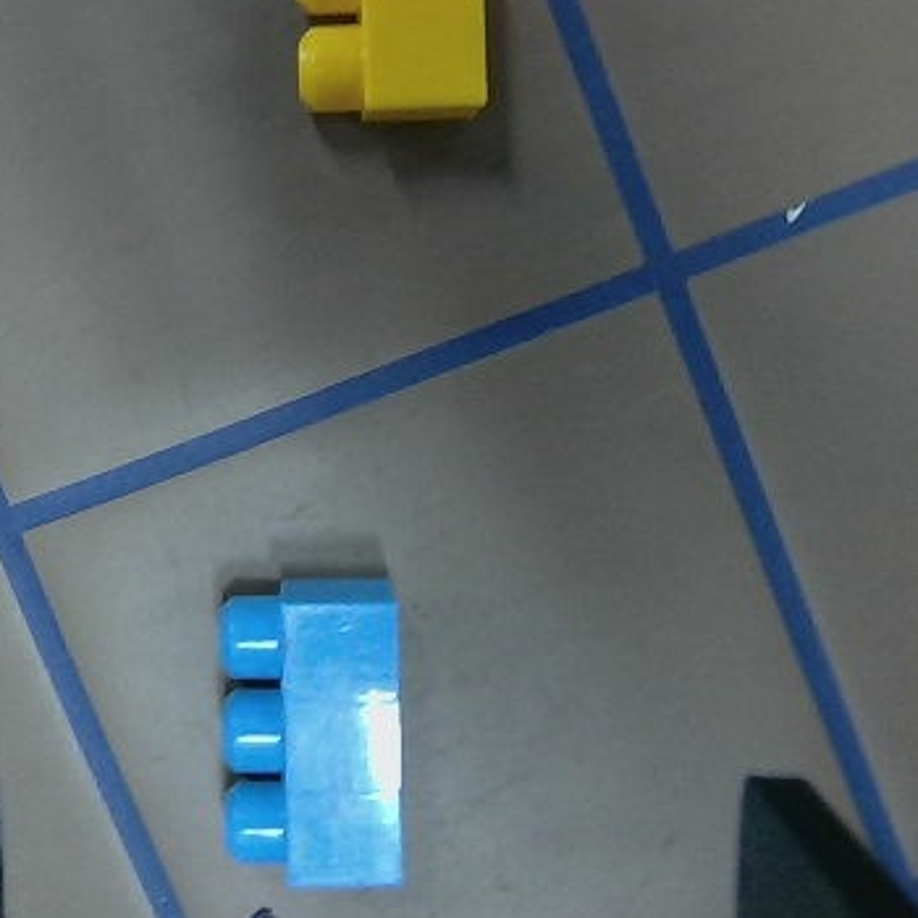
- How far should the jaws open to grab the blue block @ column 318, row 735 in m? Roughly is fine. Reply in plain English.
- Around 0.06 m across.
- I'd like the real length of the blue block @ column 318, row 735, please. Measure in m. Roughly is fine. Reply in plain English.
- It comes to about 0.10 m.
- Camera-to-blue block @ column 318, row 735 range in m? Roughly is fine. Reply in plain English.
- The depth is 0.39 m.
